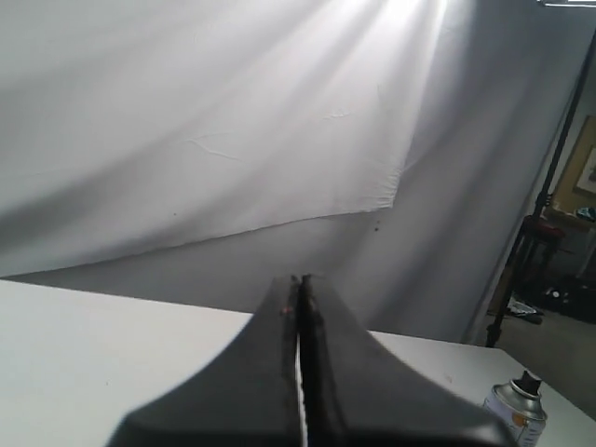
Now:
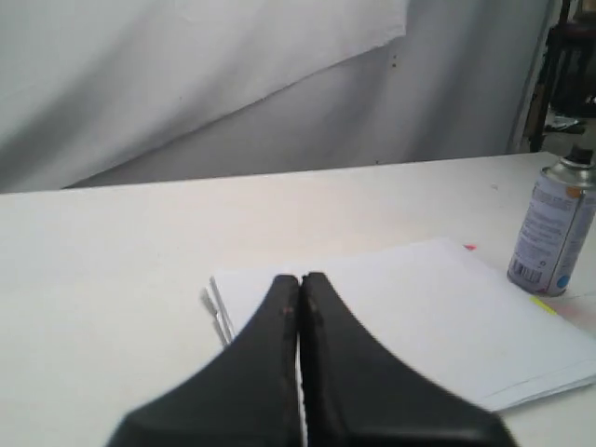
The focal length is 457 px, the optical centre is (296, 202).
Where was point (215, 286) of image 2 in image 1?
hidden
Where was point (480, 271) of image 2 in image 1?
out of view
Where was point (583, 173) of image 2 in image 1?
[529, 402]
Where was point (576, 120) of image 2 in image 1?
[535, 310]
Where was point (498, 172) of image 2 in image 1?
[455, 360]
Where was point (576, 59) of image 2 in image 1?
[541, 251]
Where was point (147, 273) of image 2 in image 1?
[92, 401]
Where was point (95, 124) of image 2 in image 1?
[86, 219]
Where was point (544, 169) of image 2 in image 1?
[494, 387]
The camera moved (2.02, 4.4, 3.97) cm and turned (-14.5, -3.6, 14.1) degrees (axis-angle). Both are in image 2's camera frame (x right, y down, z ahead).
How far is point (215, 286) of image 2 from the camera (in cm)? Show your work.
Match in image 1: hidden, so can't triangulate
Depth by eye ≈ 46.3 cm
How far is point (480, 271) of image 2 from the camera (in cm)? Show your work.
Match in image 1: out of view, so can't triangulate
Depth by eye ≈ 52.5 cm
